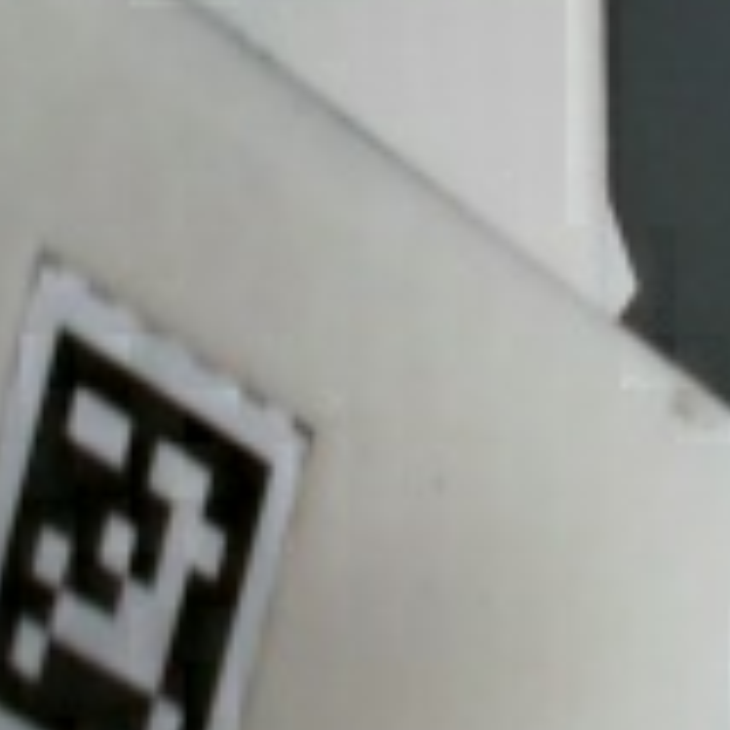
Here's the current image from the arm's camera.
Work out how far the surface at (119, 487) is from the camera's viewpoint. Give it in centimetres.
9.3
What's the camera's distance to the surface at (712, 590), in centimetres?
10.5
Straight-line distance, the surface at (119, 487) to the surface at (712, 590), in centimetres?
5.7
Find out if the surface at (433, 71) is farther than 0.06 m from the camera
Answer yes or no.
Yes
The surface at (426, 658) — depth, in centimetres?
10.0
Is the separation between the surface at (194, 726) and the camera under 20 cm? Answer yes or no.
Yes
